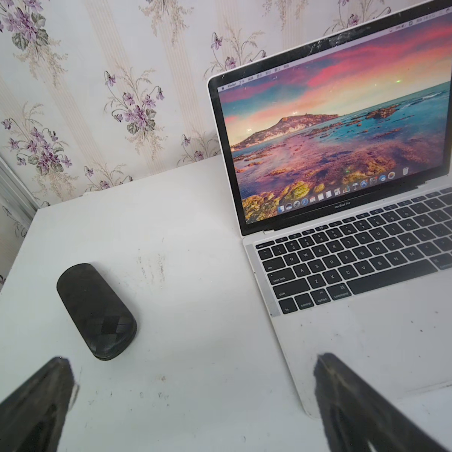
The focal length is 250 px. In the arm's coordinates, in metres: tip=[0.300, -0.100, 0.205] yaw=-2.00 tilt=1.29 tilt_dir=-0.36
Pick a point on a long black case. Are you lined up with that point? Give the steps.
Long black case: at (96, 311)
Spot straight below the gripper: (245, 448)
Error right in the picture: about -0.165 m
Error up in the picture: about 0.127 m
Picture right, in the arm's axes = (cos(yaw), sin(yaw)) = (cos(-2.00), sin(-2.00)) = (-0.416, -0.909)
Picture up, in the arm's axes = (-sin(yaw), cos(yaw)) = (0.909, -0.416)
Move = error right * picture right + error up * picture up = -0.165 * (-0.416, -0.909) + 0.127 * (0.909, -0.416) = (0.184, 0.097) m
New position = tip + move = (0.300, -0.100) + (0.184, 0.097) = (0.484, -0.003) m
Distance to move = sqrt(0.184^2 + 0.097^2) = 0.208 m
Lined up (within 0.02 m)? 0.208 >= 0.02, so no
